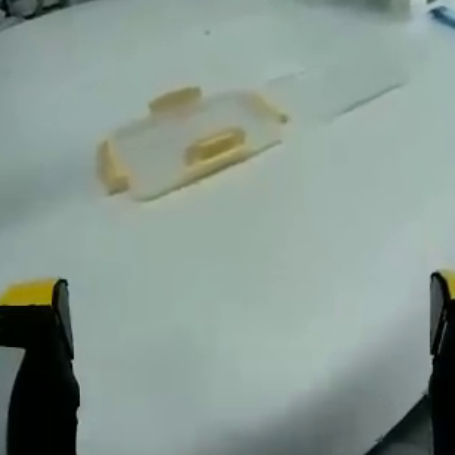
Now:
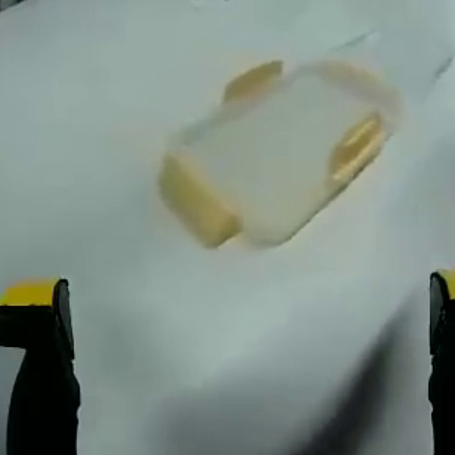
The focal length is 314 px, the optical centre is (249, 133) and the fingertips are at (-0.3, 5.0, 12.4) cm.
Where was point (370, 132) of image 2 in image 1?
[229, 140]
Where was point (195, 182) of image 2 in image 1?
[111, 158]
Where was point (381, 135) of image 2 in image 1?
[247, 146]
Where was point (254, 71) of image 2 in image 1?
[173, 94]
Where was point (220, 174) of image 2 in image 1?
[131, 157]
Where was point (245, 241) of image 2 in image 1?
[129, 196]
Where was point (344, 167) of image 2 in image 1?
[201, 161]
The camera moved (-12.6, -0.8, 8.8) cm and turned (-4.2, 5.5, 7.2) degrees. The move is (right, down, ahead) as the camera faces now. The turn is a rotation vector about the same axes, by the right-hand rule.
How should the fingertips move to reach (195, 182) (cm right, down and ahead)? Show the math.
Match in image 1: (111, 158)
Lens distortion: too large to triangulate
Estimated depth ≈ 18.4 cm
Right of the camera = (x − centre x) × depth ÷ focal length = (195 − 249) × 18.4 ÷ 314 = -3.2 cm
Down from the camera = (y − centre y) × depth ÷ focal length = (182 − 133) × 18.4 ÷ 314 = 2.9 cm
Offset = (right, down, depth) − fingertips = (-3.2, 2.9, 18.4) − (-0.3, 5.0, 12.4) = (-2.9, -2.1, 6.0) cm
Would the fingertips close on that exact spot? no
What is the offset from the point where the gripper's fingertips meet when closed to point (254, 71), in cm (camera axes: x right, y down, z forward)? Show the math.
Match in image 1: (173, 94)
Lens distortion: small
Without the rotation = (173, 94) rotated by (4.2, -5.5, -7.2) degrees = (133, 81)
Parallax in x = 133 − 254 = -121 px
Pixels from centre = 133 − 249 = -116 px
Depth = (focal length × move right − pixels from centre × move ahead) ÷ parallax = (314 × (-12.6) − (-116) × 8.8) ÷ (-121) = (-3956.4 − (-1020.8)) ÷ (-121) = -2935.6 ÷ (-121) = 24.3 cm
Right of the camera = (x − centre x) × depth ÷ focal length = (254 − 249) × 24.3 ÷ 314 = 0.4 cm
Down from the camera = (y − centre y) × depth ÷ focal length = (71 − 133) × 24.3 ÷ 314 = -4.8 cm
Offset = (right, down, depth) − fingertips = (0.4, -4.8, 24.3) − (-0.3, 5.0, 12.4) = (0.7, -9.8, 11.9) cm
Would the fingertips close on that exact spot? no
